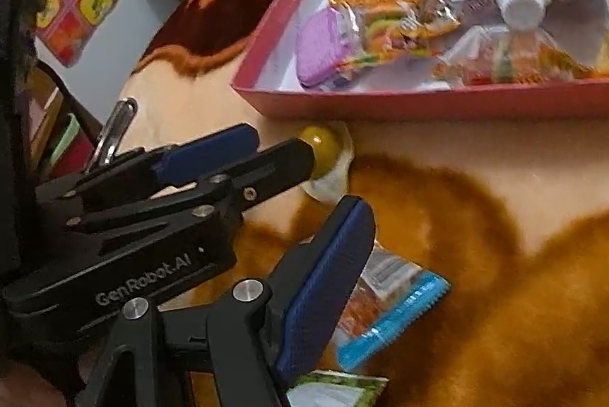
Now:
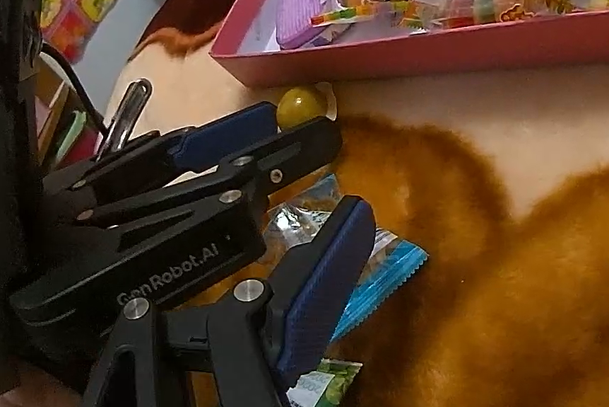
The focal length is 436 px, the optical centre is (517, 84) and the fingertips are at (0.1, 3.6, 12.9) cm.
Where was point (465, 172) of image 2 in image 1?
[481, 212]
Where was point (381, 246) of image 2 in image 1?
[407, 276]
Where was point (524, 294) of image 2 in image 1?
[532, 319]
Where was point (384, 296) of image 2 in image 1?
[411, 320]
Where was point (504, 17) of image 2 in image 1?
[521, 80]
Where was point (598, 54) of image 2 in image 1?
[600, 111]
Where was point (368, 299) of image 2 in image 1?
[396, 322]
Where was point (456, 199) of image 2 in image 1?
[471, 236]
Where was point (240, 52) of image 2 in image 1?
[261, 87]
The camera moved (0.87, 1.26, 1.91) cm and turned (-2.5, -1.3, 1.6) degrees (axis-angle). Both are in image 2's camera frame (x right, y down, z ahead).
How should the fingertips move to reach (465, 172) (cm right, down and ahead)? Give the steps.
Match in image 1: (481, 212)
Lens distortion: small
With the camera's turn undone = (481, 212) rotated by (2.5, 1.3, -1.6) degrees = (495, 192)
Shift in x = 495 − 465 = 30 px
Pixels from centre = 495 − 517 = -22 px
Depth = (focal length × move right − pixels from centre × move ahead) / shift = (436 × 0.87 − (-22) × 1.91) / 30 = (379.32 − (-42.02)) / 30 = 421.34 / 30 = 14.0 cm
Right of the camera = (x − centre x) × depth / focal length = (465 − 517) × 14.0 / 436 = -1.7 cm
Down from the camera = (y − centre y) × depth / focal length = (172 − 84) × 14.0 / 436 = 2.8 cm
From the fingertips = (right, down, depth) − fingertips = (-1.7, 2.8, 14.0) − (0.1, 3.6, 12.9) = (-1.8, -0.8, 1.1) cm
If I closed now, would that point be between the fingertips? maybe
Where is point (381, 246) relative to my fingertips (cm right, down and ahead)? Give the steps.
Match in image 1: (407, 276)
Lens distortion: large, but it mostly cancels out here
With the camera's turn undone = (407, 276) rotated by (2.5, 1.3, -1.6) degrees = (424, 256)
Shift in x = 424 − 381 = 43 px
Pixels from centre = 424 − 517 = -93 px
Depth = (focal length × move right − pixels from centre × move ahead) / shift = (436 × 0.87 − (-93) × 1.91) / 43 = (379.32 − (-177.63)) / 43 = 556.95 / 43 = 13.0 cm
Right of the camera ≈ -4.4 cm
Down from the camera ≈ 5.3 cm
From the fingertips = (right, down, depth) − fingertips = (-4.4, 5.3, 13.0) − (0.1, 3.6, 12.9) = (-4.5, 1.7, 0.1) cm
If I closed now, would that point be between the fingertips? maybe
